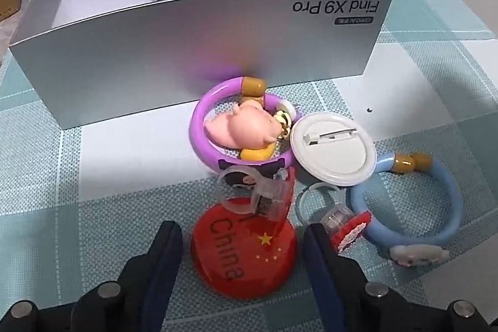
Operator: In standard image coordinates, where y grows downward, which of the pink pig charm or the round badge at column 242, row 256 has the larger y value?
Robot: The round badge.
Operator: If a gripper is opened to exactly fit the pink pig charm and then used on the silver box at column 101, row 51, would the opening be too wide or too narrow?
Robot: Too narrow.
